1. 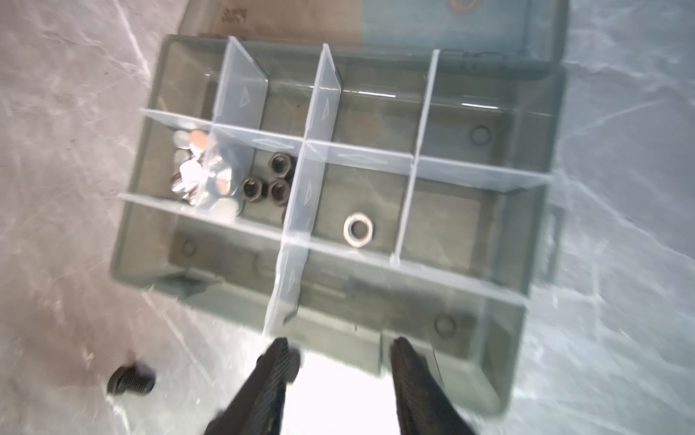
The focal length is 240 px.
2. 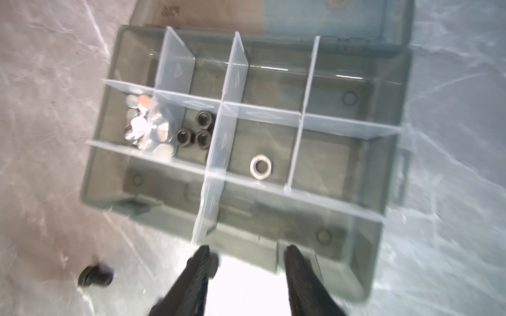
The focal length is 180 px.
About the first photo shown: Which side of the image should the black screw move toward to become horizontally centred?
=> right
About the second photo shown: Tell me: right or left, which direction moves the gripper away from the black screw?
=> right
